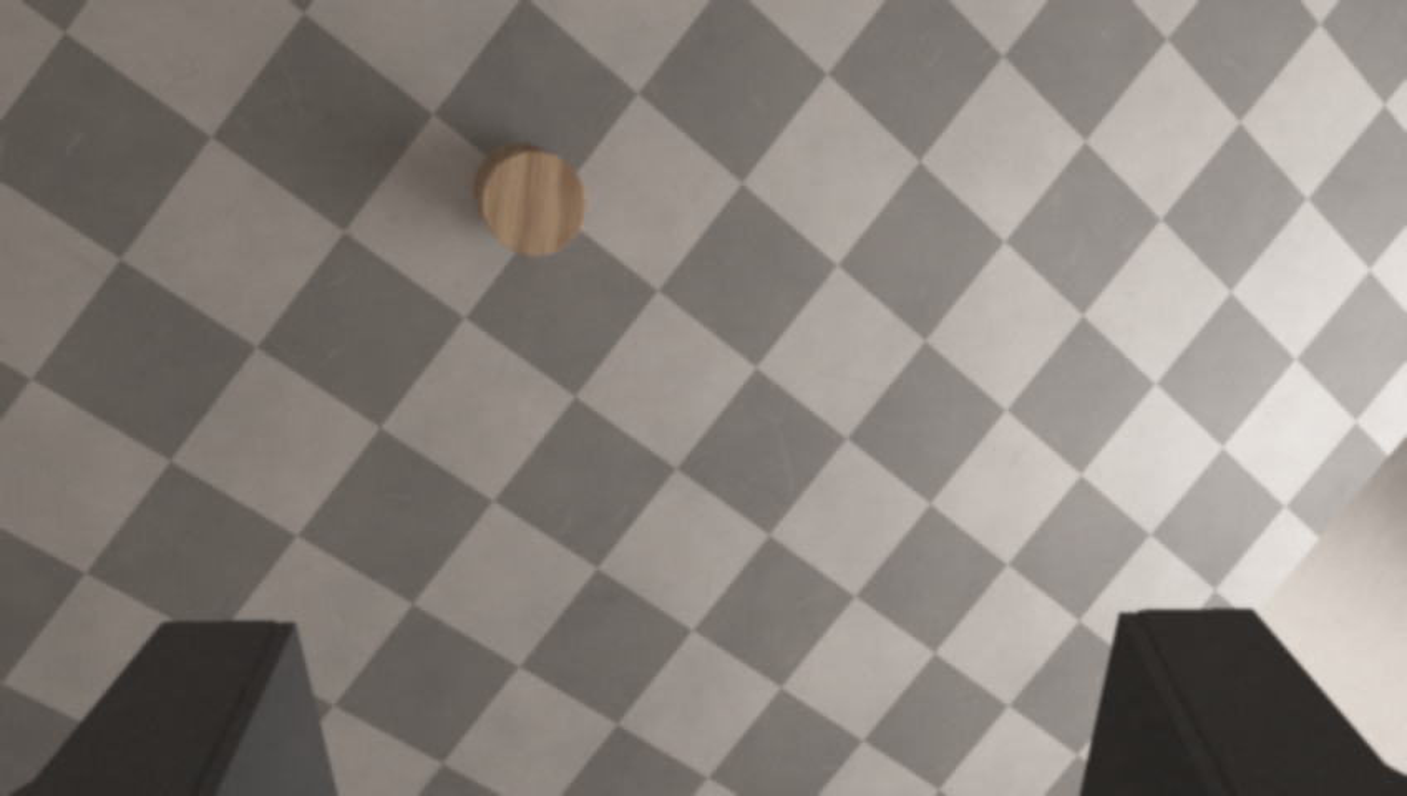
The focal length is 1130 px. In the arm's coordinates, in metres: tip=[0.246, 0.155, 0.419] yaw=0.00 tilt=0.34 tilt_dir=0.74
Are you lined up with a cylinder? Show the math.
Cylinder: at (530, 198)
Spot straight below the gripper: (466, 214)
Gap right in the image ≈ 0.017 m
Gap up in the image ≈ 0.010 m
Image right, in the arm's axes = (cos(yaw), sin(yaw)) = (cos(0.00), sin(0.00)) = (1.000, 0.000)
Image up, in the arm's axes = (-sin(yaw), cos(yaw)) = (0.000, 1.000)
Move = gap right × image right + gap up × image up = 0.017 × (1.000, 0.000) + 0.010 × (0.000, 1.000) = (0.017, 0.010) m
New position = tip + move = (0.246, 0.155) + (0.017, 0.010) = (0.263, 0.165) m
Length of the move = √(0.017² + 0.010²) = 0.01972 m
Lined up (within 0.02 m)? 0.01972 < 0.02, so yes
